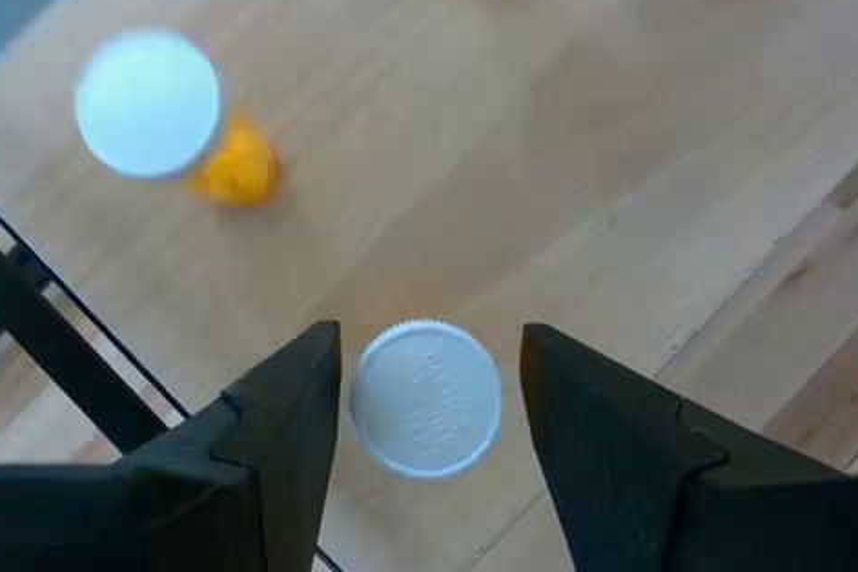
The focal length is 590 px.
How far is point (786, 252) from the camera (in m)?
0.30
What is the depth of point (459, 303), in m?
0.16
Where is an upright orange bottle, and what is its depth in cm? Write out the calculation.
Position in the image: (425, 398)
Endpoints: (426, 319), (426, 478)
Apparent size = 478 - 319 = 159 px
Real size ≈ 2.7 cm
Distance from the camera = focal length * real size / apparent size = 590 * 2.7 / 159 = 10.0 cm
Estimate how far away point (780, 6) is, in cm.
16.0
